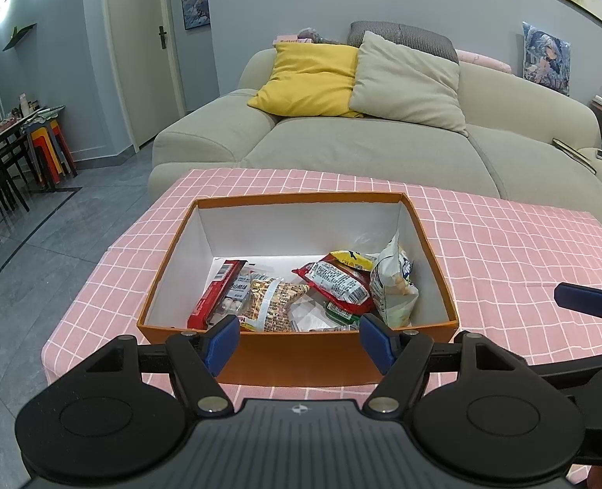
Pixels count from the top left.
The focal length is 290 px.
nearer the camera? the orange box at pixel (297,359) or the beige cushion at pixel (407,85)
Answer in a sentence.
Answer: When the orange box at pixel (297,359) and the beige cushion at pixel (407,85) are compared by distance to the camera, the closer is the orange box.
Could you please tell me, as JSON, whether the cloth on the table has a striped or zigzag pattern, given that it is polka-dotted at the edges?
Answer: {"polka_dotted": false, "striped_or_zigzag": false, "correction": "The cloth has a grid check pattern."}
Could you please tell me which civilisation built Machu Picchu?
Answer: Machu Picchu was built by the Inca civilisation.
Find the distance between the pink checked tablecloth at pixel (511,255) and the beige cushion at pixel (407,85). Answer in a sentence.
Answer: Measured point to point, the pink checked tablecloth at pixel (511,255) and the beige cushion at pixel (407,85) are 0.74 meters apart.
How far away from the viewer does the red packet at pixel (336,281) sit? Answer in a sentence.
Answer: Along the camera's viewing axis, the red packet at pixel (336,281) is 0.36 meters out.
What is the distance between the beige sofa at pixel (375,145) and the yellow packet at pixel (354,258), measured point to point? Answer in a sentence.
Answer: Measured in 3D, the distance from the beige sofa at pixel (375,145) to the yellow packet at pixel (354,258) is 0.51 meters.
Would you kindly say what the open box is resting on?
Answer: The open box is on the table covered with a cloth.
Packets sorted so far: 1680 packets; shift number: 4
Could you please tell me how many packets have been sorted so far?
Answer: 1680 packets
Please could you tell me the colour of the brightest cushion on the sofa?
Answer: The brightest cushion is yellow.
